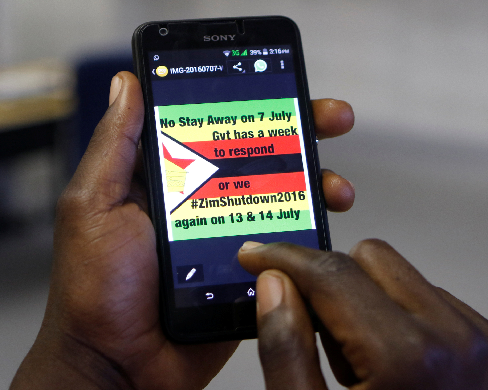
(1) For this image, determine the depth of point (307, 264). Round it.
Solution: 0.19 m.
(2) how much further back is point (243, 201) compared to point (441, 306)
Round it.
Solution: 0.06 m.
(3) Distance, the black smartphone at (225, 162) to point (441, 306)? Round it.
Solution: 0.10 m.
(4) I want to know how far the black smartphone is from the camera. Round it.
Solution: 0.24 m.
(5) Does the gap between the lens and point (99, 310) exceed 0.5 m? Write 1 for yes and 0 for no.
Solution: 0
